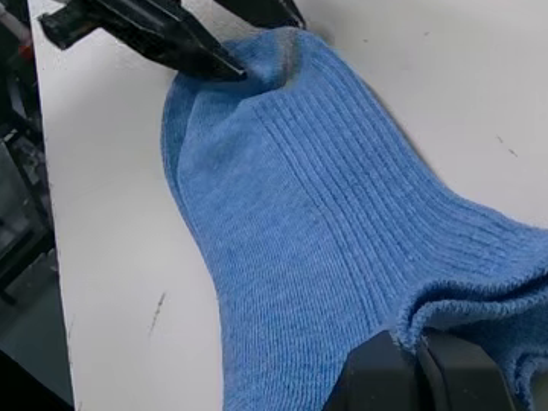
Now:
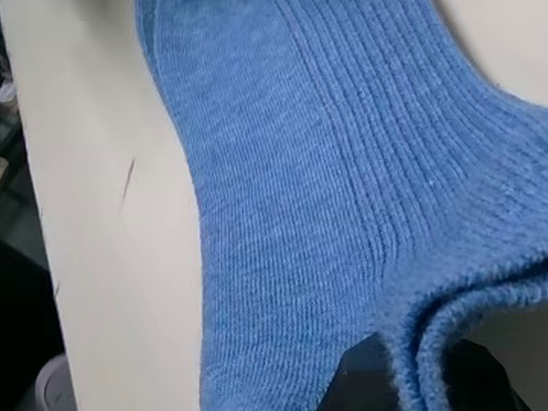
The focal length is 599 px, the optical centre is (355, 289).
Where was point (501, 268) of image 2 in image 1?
moved
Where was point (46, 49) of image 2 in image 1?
[87, 185]
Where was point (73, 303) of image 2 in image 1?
out of view
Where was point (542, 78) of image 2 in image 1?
hidden
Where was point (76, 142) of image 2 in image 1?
[108, 272]
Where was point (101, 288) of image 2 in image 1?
out of view
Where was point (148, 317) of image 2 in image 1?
out of view
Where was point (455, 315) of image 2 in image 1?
moved
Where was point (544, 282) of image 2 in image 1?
on the gripper
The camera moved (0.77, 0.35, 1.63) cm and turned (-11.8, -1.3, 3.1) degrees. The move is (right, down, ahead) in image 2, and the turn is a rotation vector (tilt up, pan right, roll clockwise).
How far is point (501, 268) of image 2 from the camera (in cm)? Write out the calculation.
In image 1: it moved, so can't triangulate
Estimated depth: about 7.0 cm
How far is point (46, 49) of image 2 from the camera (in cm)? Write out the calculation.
In image 1: (87, 185)
Lens distortion: small
With the camera's turn undone = (87, 185) rotated by (11.8, 1.3, -3.1) degrees = (80, 69)
Parallax in x = 80 - 46 = 34 px
Pixels from centre = 80 - 355 = -275 px
Depth = (focal length * move right - pixels from centre * move ahead) / parallax = (599 * 0.77 - (-275) * 1.63) / 34 = (461.23 - (-448.25)) / 34 = 909.48 / 34 = 26.7 cm
